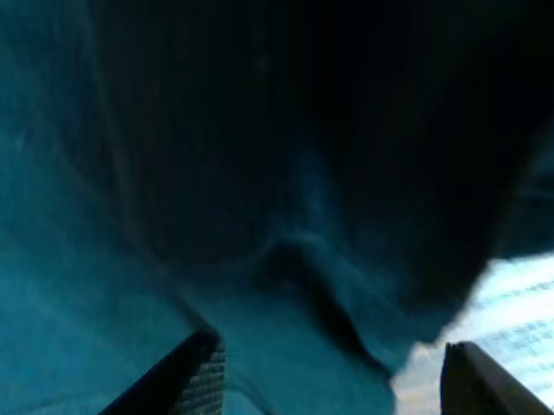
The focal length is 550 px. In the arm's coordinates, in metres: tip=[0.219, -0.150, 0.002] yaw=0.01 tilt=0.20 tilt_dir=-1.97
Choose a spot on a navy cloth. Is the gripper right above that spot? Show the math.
Navy cloth: pixel (209, 92)
Where the gripper would land: (338, 306)
Error right in the image ≈ -0.020 m
Error up in the image ≈ 0.043 m
Image right, in the arm's axes = (cos(yaw), sin(yaw)) = (cos(0.01), sin(0.01)) = (1.000, 0.010)
Image up, in the arm's axes = (-sin(yaw), cos(yaw)) = (-0.010, 1.000)
Move = error right × image right + error up × image up = -0.020 × (1.000, 0.010) + 0.043 × (-0.010, 1.000) = (-0.020, 0.043) m
Target = tip + move = (0.219, -0.150) + (-0.020, 0.043) = (0.199, -0.107) m
Distance to move = √((-0.020)² + 0.043²) = 0.047 m
Lined up (within 0.02 m)? 0.047 ≥ 0.02, so no
